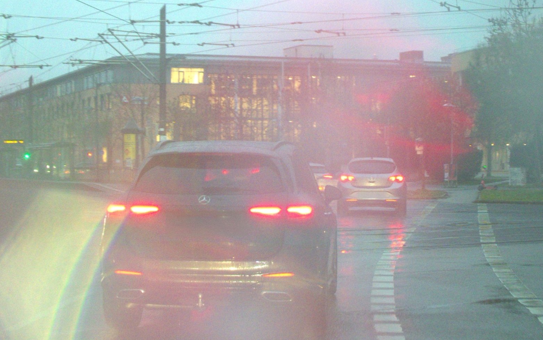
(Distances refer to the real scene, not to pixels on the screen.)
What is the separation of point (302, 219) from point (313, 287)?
0.51 meters

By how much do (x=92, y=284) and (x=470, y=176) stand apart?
62.6m

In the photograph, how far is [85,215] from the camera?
349 inches

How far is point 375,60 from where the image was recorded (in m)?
8.75

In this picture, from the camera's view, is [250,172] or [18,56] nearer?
[250,172]

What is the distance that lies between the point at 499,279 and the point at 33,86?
110 feet

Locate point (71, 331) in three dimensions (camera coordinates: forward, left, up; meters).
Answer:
(8.71, 1.47, -1.18)

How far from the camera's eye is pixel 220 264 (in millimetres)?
8809

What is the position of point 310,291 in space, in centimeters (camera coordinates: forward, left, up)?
(877, -29, -89)

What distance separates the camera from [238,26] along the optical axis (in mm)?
8802

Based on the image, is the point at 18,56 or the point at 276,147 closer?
the point at 276,147

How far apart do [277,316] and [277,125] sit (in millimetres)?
1396

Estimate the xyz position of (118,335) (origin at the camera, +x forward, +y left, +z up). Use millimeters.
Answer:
(8820, 1144, -1222)

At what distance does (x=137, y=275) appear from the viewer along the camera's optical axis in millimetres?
8839

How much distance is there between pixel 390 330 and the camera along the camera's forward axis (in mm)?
10034

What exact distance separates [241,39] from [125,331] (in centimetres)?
232

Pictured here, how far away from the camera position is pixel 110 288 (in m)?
8.82

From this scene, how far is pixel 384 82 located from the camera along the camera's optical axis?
8779 mm

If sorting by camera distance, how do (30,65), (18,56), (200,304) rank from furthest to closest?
1. (30,65)
2. (18,56)
3. (200,304)

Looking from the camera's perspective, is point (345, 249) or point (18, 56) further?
point (18, 56)

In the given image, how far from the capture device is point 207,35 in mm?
8764

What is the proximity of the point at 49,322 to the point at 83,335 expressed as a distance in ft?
0.87

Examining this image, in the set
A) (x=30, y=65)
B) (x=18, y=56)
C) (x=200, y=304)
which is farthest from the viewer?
(x=30, y=65)
